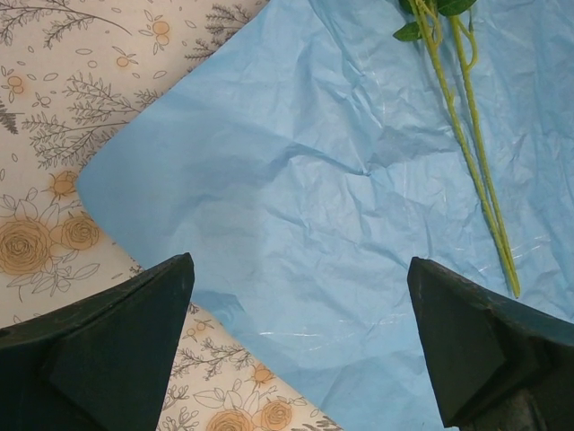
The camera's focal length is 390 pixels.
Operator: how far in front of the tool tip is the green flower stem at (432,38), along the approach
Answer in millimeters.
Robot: 271mm.
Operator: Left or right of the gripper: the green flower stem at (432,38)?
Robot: Right.
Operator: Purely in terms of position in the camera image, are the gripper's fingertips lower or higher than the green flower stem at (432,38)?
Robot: Lower.
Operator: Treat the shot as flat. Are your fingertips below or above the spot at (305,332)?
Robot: Above.
